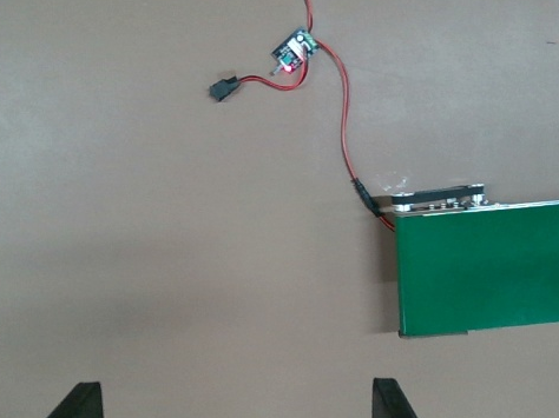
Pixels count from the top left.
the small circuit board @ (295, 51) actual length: 0.060 m.
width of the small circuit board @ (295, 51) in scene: 0.036 m.
